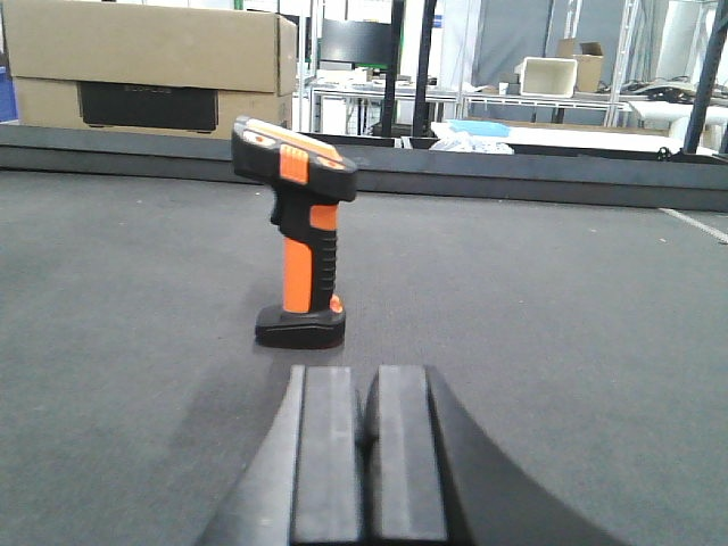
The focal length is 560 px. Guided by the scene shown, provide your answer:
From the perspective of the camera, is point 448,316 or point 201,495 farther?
point 448,316

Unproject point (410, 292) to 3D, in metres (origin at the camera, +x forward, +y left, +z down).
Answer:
(0.604, -0.049, 0.039)

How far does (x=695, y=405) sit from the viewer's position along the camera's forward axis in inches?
16.93

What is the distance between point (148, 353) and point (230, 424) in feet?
0.405

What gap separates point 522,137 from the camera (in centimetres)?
237.0

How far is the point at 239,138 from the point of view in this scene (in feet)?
1.375

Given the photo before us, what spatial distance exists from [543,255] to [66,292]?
56.5 cm

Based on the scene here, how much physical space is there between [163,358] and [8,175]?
77.1cm

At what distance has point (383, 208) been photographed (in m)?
0.927

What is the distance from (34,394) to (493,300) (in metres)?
0.422

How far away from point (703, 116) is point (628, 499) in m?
2.096

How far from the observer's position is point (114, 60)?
1001mm

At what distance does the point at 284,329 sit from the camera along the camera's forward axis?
470 millimetres

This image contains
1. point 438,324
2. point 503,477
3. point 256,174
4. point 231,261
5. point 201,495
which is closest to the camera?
point 503,477

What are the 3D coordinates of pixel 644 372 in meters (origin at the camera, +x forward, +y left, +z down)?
(0.472, -0.233, 0.096)

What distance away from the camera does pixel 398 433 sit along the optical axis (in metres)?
0.090

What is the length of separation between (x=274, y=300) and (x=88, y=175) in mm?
657

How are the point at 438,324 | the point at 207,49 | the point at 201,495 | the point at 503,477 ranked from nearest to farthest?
the point at 503,477 → the point at 201,495 → the point at 438,324 → the point at 207,49

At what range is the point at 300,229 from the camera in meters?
0.456

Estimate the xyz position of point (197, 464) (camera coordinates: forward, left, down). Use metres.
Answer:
(0.339, 0.100, 0.125)

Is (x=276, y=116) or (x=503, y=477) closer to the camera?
(x=503, y=477)

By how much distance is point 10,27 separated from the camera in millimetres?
973
